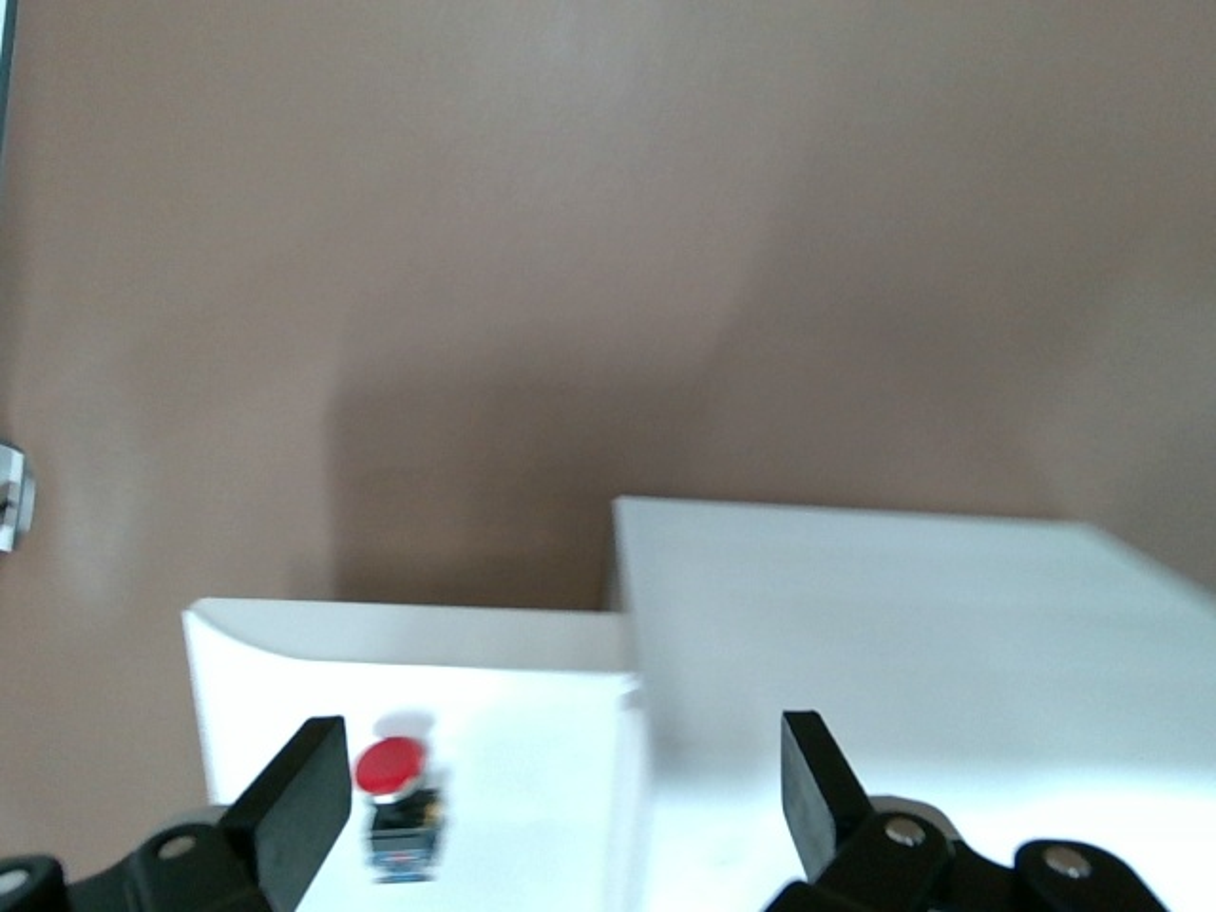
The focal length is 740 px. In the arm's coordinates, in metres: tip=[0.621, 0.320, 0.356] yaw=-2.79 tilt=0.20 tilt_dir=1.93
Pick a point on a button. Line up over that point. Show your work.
Button: at (398, 802)
Where the gripper would land: (589, 385)
Error right in the picture: about -0.106 m
Error up in the picture: about -0.196 m
Picture right, in the arm's axes = (cos(yaw), sin(yaw)) = (cos(-2.79), sin(-2.79)) = (-0.939, -0.344)
Picture up, in the arm's axes = (-sin(yaw), cos(yaw)) = (0.344, -0.939)
Move = error right * picture right + error up * picture up = -0.106 * (-0.939, -0.344) + (-0.196) * (0.344, -0.939) = (0.032, 0.221) m
New position = tip + move = (0.621, 0.320) + (0.032, 0.221) = (0.653, 0.541) m
Length of the move = sqrt(0.032^2 + 0.221^2) = 0.223 m
Lined up before moving (within 0.02 m)? 0.223 >= 0.02, so no
